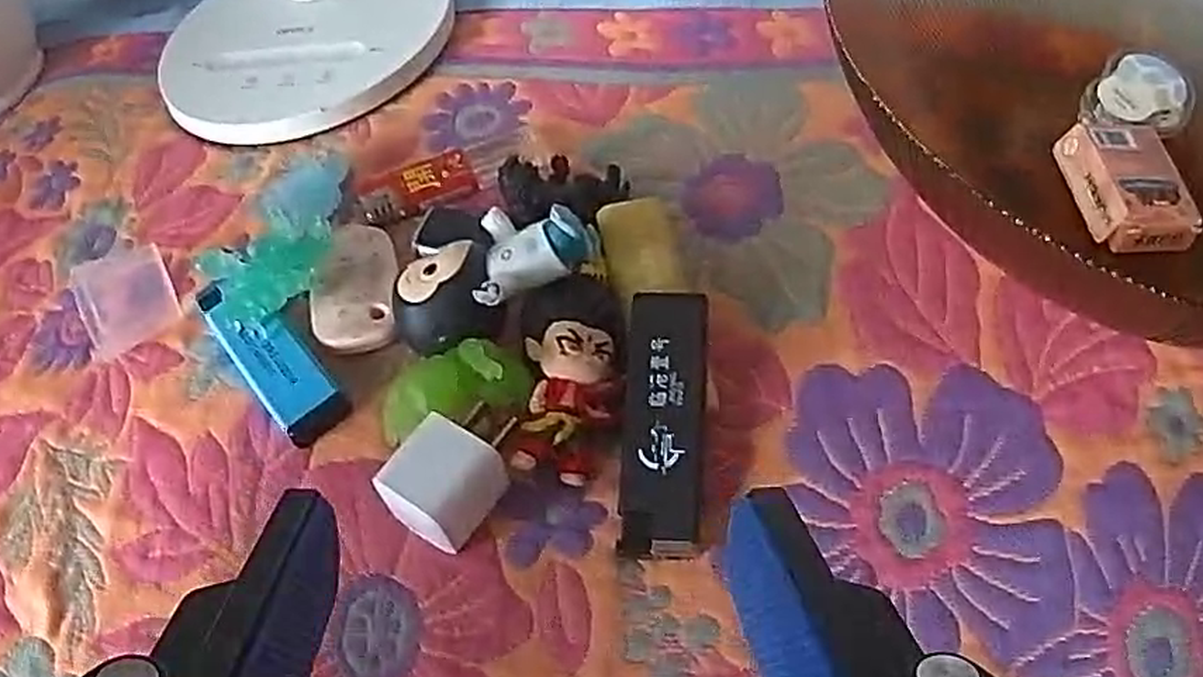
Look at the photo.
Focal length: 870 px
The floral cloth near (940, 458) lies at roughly 24.6 cm from the camera.
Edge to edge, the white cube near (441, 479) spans 3.3 cm.
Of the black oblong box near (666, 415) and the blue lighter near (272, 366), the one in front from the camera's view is the black oblong box.
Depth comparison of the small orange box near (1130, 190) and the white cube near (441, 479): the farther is the small orange box.
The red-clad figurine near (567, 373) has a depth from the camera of 26.3 cm.
